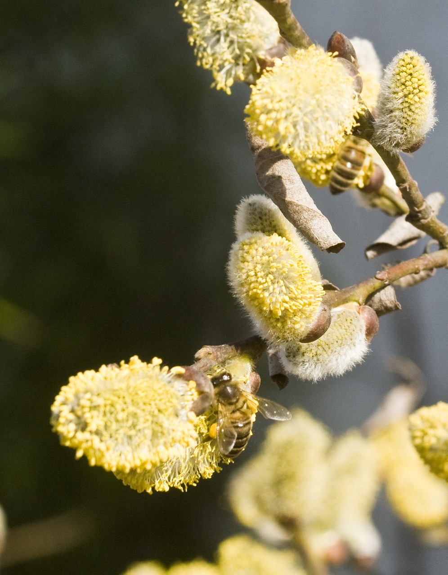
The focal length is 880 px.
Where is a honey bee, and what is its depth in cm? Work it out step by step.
Location: (239, 414)
Endpoints: (230, 375), (234, 457)
Span in the image = √((234 − 230)² + (457 − 375)²) = 82 px
True span ≈ 1.3 cm
Depth = focal length × true span ÷ span in the image = 880 × 1.3 ÷ 82 = 14.0 cm
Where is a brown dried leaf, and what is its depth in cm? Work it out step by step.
Location: (292, 195)
Endpoints: (247, 129), (334, 253)
Span in the image = √((334 − 247)² + (253 − 129)²) = 151 px
True span ≈ 2.4 cm
Depth = focal length × true span ÷ span in the image = 880 × 2.4 ÷ 151 = 14.0 cm
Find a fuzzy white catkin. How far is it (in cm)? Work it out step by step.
Location: (330, 348)
Endpoints: (289, 372), (365, 324)
Span in the image = √((365 − 289)² + (372 − 324)²) = 90 px
True span ≈ 1.5 cm
Depth = focal length × true span ÷ span in the image = 880 × 1.5 ÷ 90 = 14.7 cm
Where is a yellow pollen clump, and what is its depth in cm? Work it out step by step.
Location: (126, 414)
Endpoints: (51, 418), (190, 412)
Span in the image = √((190 − 51)² + (418 − 412)²) = 139 px
True span ≈ 2.0 cm
Depth = focal length × true span ÷ span in the image = 880 × 2.0 ÷ 139 = 12.7 cm
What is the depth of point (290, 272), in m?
0.136
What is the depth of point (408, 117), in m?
0.139
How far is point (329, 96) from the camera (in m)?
0.132
